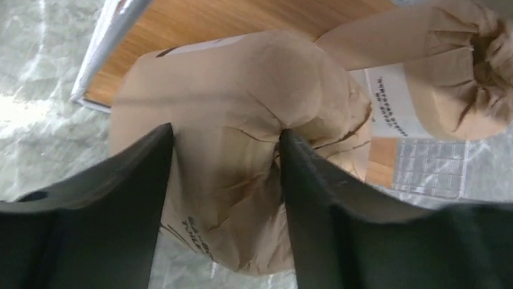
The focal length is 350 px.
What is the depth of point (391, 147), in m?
0.347
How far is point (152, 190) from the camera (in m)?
0.112
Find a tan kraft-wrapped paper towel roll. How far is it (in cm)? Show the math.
Pixel: (439, 64)
Opposite edges: (406, 7), (445, 138)
Span in pixels = √((445 − 406)² + (138 − 7)²) = 137 px
Actual span ≈ 8.9 cm
Distance = focal length × actual span / span in pixels = 350 × 8.9 / 137 = 22.7 cm
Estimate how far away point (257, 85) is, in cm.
12.9
